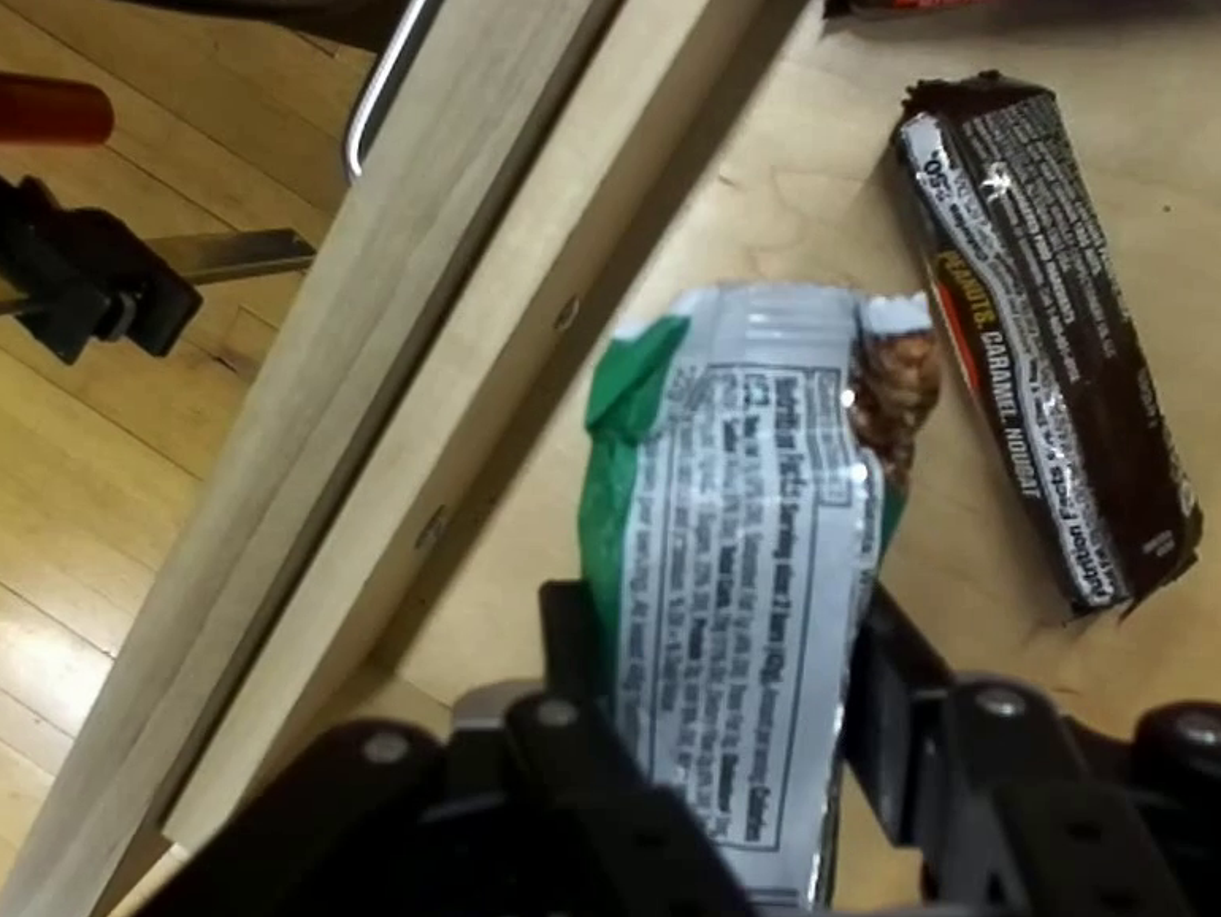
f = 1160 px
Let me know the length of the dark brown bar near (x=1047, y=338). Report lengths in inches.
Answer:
About 4.7 in
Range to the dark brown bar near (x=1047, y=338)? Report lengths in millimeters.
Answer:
About 242 mm
